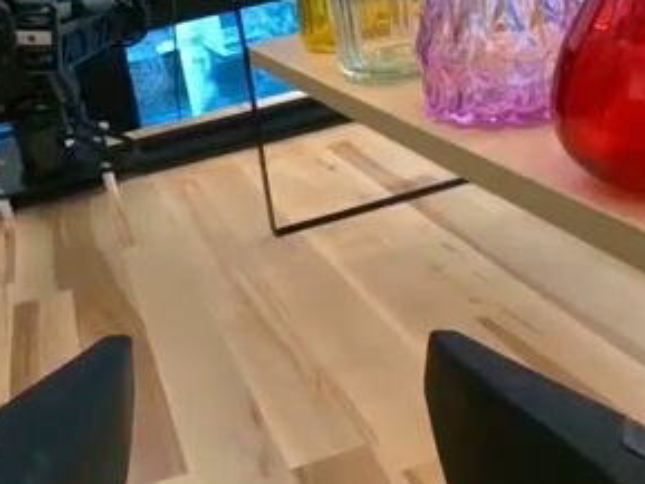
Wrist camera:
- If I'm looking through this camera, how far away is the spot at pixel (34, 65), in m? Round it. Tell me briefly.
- Roughly 0.54m from the viewpoint.
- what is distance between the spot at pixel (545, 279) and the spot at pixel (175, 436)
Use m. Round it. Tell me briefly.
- Best guess: 0.24m.
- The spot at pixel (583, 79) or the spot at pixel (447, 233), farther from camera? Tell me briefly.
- The spot at pixel (447, 233), I'd say.
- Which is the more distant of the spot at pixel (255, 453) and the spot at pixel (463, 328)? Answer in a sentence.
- The spot at pixel (463, 328), it's more distant.
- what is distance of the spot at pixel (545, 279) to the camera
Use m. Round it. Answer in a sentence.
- It's roughly 0.46m from the lens.
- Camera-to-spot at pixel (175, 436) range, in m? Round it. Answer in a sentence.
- The spot at pixel (175, 436) sits about 0.36m away.
